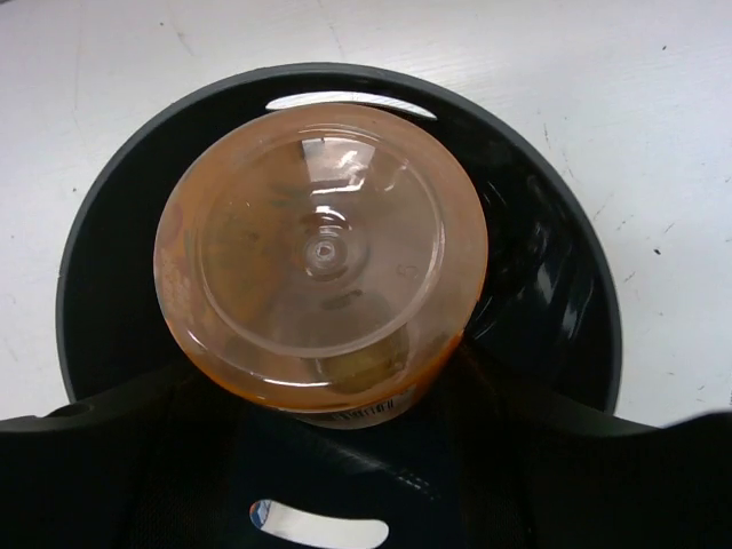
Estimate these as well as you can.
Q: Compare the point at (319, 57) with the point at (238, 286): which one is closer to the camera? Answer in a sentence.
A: Depth-wise, of the point at (319, 57) and the point at (238, 286), the nearer is the point at (238, 286).
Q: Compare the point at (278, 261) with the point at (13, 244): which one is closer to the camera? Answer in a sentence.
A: Depth-wise, of the point at (278, 261) and the point at (13, 244), the nearer is the point at (278, 261).
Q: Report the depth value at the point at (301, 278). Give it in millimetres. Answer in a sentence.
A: The range from the camera to the point at (301, 278) is 111mm.
